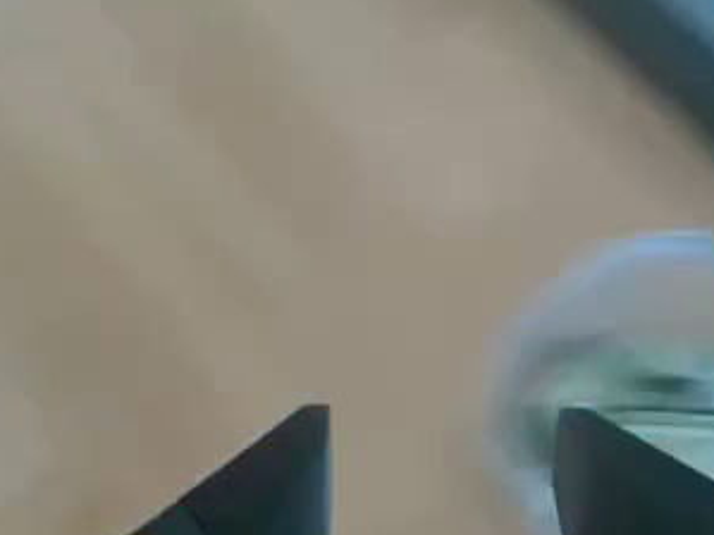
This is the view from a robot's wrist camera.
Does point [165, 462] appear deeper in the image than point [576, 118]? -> No.
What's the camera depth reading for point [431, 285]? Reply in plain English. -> The camera is 26.2cm from point [431, 285].
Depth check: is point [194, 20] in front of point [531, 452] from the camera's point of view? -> No.
